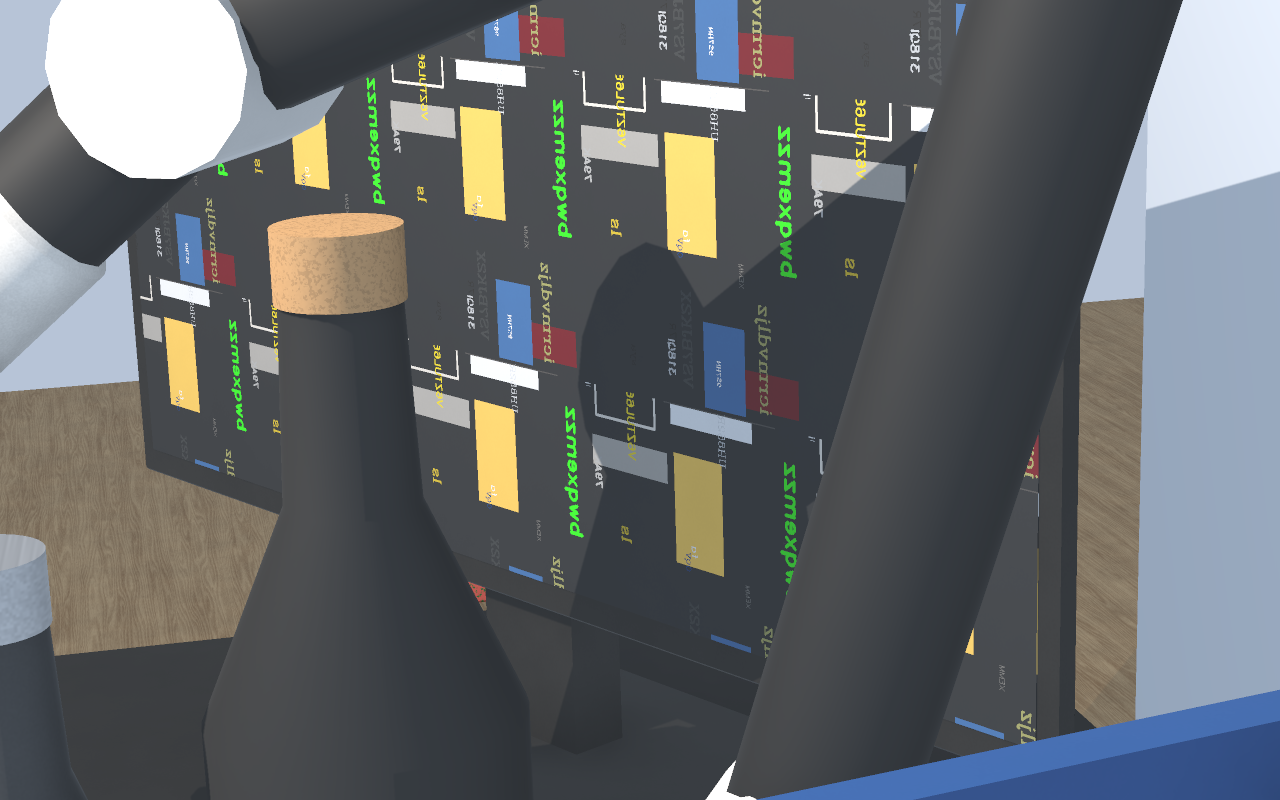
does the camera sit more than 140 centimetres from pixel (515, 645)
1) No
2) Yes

1

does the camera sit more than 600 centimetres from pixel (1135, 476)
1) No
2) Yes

1

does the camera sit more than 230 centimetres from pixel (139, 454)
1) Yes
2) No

1

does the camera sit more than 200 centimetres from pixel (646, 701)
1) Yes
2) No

2

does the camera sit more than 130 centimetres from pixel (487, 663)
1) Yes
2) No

2

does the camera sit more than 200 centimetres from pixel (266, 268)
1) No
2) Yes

1

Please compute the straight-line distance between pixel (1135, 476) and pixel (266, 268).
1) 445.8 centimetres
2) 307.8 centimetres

2

